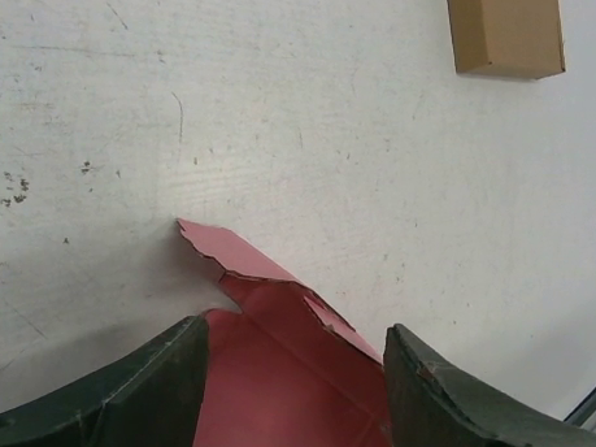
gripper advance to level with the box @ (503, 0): 297 millimeters
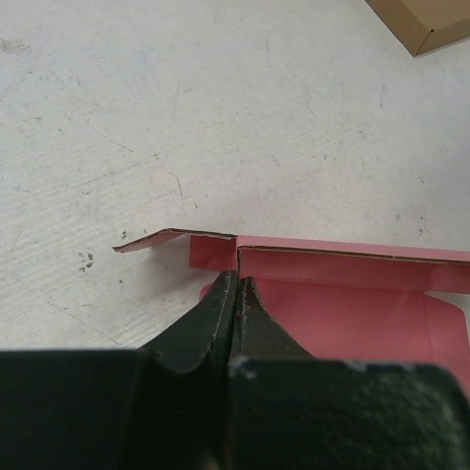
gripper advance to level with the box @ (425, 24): 243 millimeters
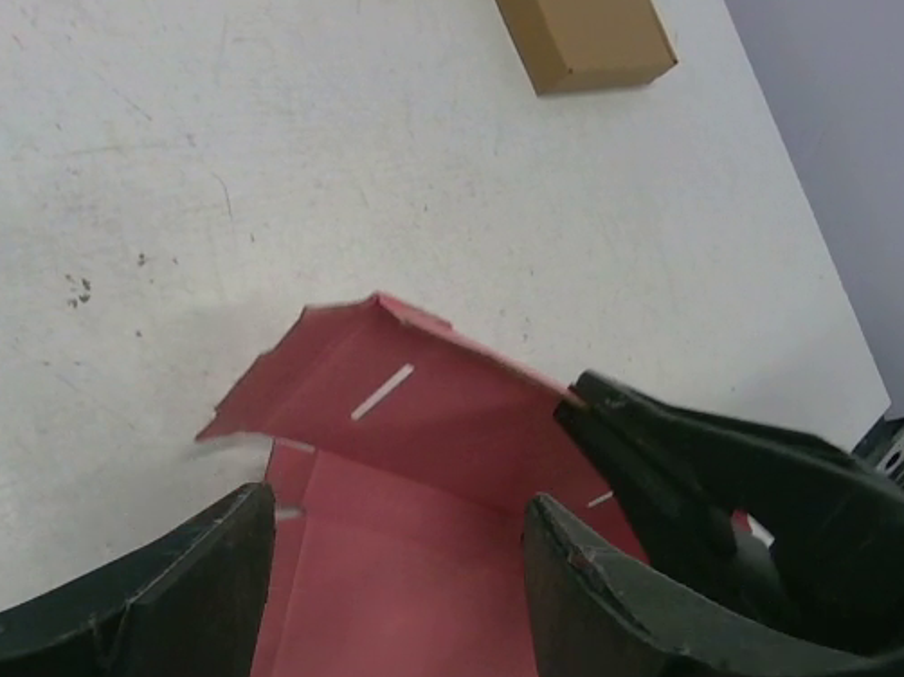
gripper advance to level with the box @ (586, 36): 366 millimeters
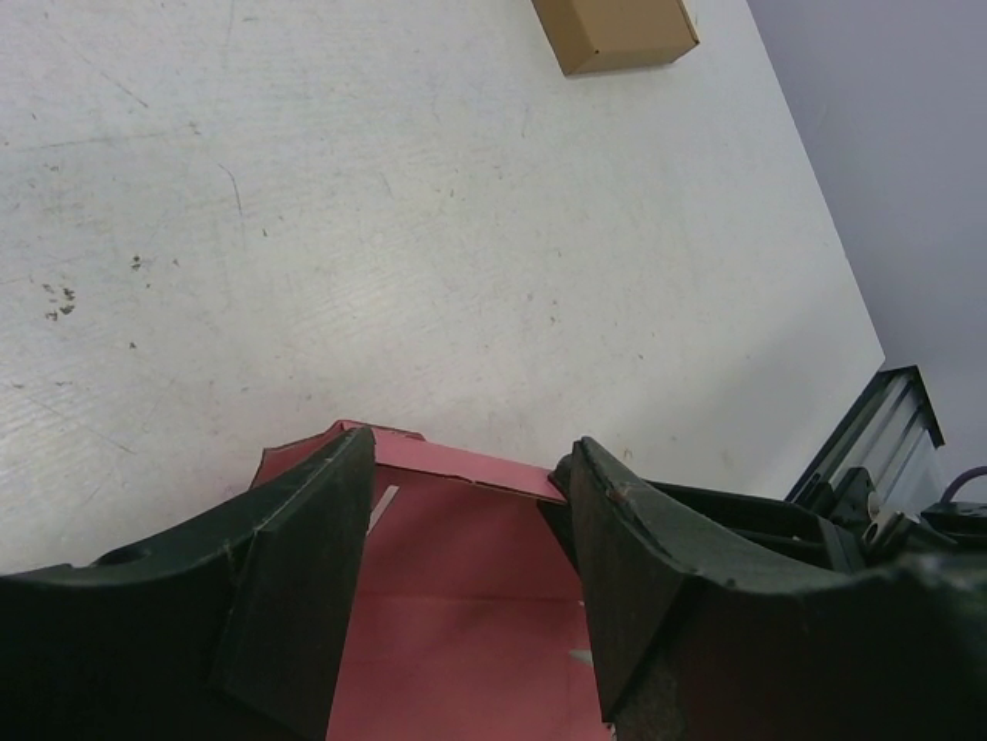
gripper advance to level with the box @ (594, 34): 297 millimeters
